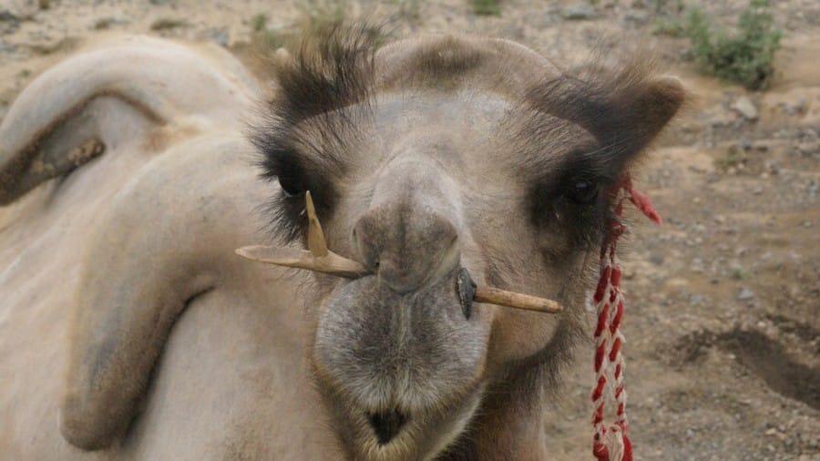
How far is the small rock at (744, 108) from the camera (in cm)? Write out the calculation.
Opposite edges: (736, 98), (757, 119)
Real span ≈ 21.4 cm
Span in the image = √((757 − 736)² + (119 − 98)²) = 30 px
Focal length ≈ 1100 px
Distance from the camera = focal length × real span ÷ span in the image = 1100 × 21.4 ÷ 30 = 784.7 cm
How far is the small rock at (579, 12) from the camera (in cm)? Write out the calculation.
Opposite edges: (561, 14), (595, 10)
Real span ≈ 30.5 cm
Span in the image = √((595 − 561)² + (14 − 10)²) = 34 px
Distance from the camera = focal length × real span ÷ span in the image = 1100 × 30.5 ÷ 34 = 986.8 cm
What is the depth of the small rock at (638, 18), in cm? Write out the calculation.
Opposite edges: (625, 15), (648, 19)
Real span ≈ 20.7 cm
Span in the image = √((648 − 625)² + (19 − 15)²) = 23 px
Distance from the camera = focal length × real span ÷ span in the image = 1100 × 20.7 ÷ 23 = 990.0 cm
